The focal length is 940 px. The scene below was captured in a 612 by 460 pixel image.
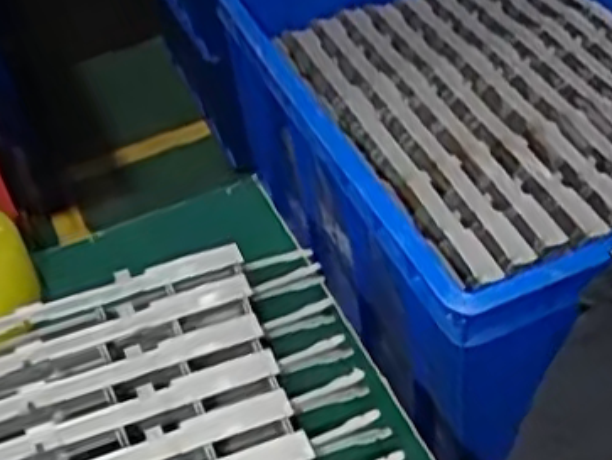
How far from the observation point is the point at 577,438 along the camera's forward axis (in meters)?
0.388

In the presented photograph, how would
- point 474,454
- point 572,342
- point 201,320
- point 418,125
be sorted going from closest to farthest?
point 572,342, point 201,320, point 474,454, point 418,125

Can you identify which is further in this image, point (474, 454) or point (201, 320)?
point (474, 454)

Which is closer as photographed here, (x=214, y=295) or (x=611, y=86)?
(x=214, y=295)

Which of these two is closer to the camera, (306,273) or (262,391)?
(262,391)

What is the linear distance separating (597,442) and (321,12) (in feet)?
2.398

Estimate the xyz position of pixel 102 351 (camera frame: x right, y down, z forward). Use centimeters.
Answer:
(-12.7, 7.6, 60.0)

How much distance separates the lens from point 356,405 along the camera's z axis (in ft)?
1.898

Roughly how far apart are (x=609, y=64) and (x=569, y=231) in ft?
0.797

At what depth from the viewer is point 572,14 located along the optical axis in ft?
3.255

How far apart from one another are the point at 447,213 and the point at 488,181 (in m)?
0.056

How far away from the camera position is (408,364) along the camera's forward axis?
840mm

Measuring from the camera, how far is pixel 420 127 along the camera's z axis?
0.898 m

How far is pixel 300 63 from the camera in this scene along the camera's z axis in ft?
3.165

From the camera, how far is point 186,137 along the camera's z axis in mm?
2147

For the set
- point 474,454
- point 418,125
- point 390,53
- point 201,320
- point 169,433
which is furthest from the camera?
point 390,53

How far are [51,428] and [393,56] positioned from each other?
584 mm

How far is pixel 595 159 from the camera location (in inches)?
32.91

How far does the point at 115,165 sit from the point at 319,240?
1.364 m

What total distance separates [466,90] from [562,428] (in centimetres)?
58.7

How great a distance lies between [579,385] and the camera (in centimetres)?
39.4

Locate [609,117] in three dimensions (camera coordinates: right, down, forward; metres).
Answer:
(0.290, -0.109, 0.883)

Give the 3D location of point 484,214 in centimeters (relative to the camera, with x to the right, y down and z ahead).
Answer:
(15.3, -1.3, 79.5)
